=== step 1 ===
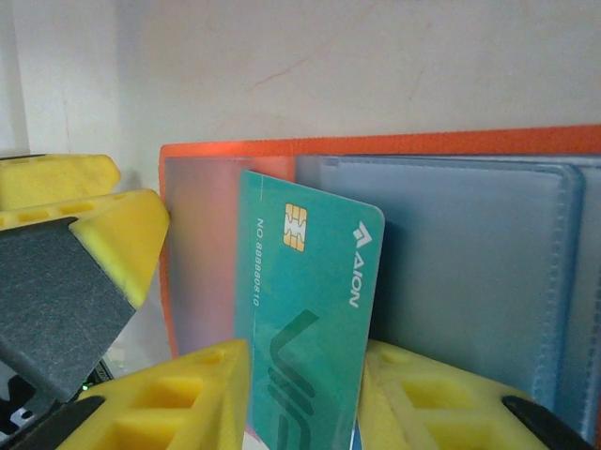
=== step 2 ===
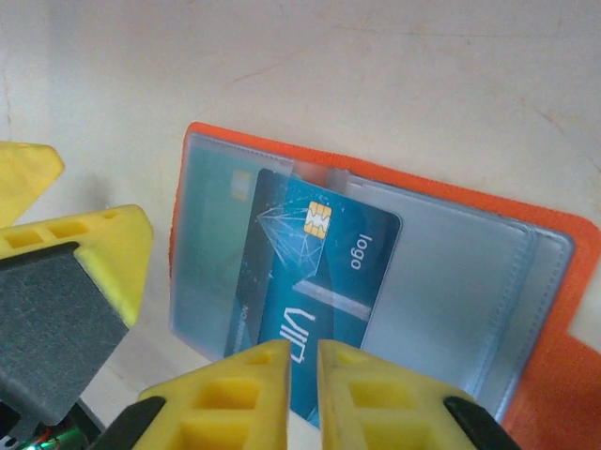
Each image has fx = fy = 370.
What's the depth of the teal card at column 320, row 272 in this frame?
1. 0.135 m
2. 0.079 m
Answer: 1
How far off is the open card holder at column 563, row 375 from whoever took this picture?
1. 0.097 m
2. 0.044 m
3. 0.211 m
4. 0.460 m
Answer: 1
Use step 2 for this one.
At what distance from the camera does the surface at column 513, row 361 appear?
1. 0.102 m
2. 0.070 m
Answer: 1
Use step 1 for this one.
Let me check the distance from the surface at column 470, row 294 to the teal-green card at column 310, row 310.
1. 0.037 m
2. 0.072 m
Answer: 1
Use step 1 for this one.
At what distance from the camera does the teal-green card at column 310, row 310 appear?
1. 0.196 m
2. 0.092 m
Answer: 2
